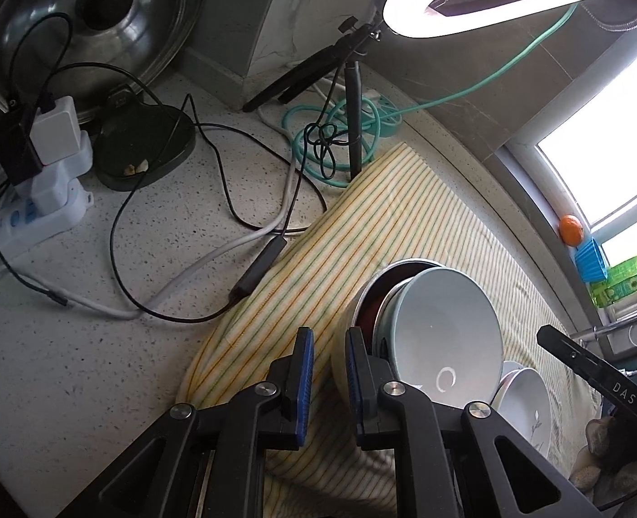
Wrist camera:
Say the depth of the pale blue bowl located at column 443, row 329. About 17.2 centimeters
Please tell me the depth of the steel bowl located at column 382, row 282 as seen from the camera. About 17.4 centimeters
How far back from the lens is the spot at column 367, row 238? About 28.2 centimeters
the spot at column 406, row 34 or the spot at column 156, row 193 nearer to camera The spot at column 406, row 34
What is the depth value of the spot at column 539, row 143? About 46.0 centimeters
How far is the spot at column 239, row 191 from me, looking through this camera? About 28.6 centimeters
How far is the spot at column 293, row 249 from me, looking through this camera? About 25.6 centimeters
